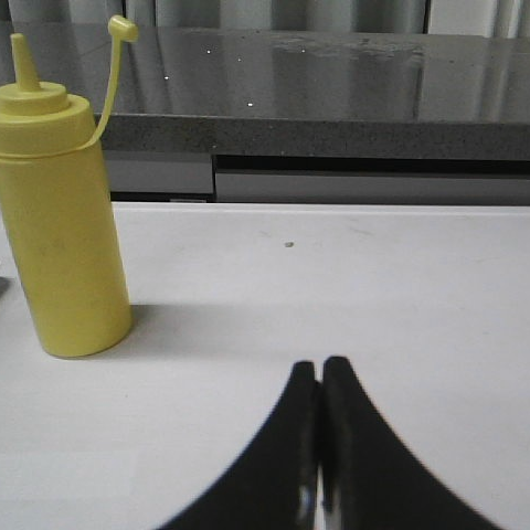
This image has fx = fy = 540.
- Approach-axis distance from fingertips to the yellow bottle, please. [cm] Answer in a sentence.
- The yellow bottle is 19.8 centimeters ahead.
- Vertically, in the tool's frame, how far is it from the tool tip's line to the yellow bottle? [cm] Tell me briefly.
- 2.6 centimeters up.
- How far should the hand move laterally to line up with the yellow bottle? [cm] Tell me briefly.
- Estimate: 15.5 centimeters left.
